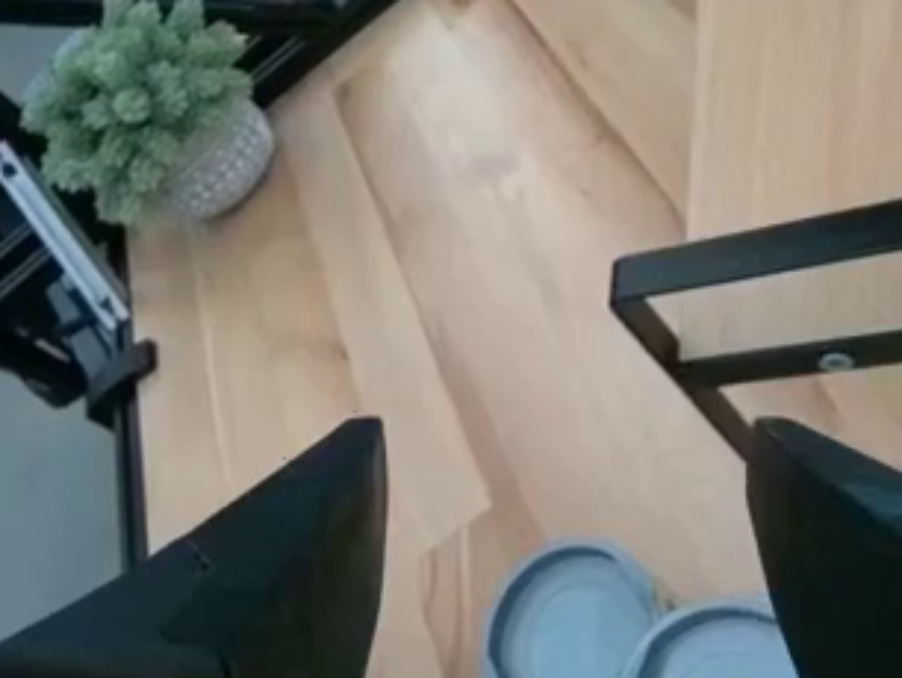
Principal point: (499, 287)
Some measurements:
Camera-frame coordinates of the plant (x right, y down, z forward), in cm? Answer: (-21.1, -12.1, 57.3)
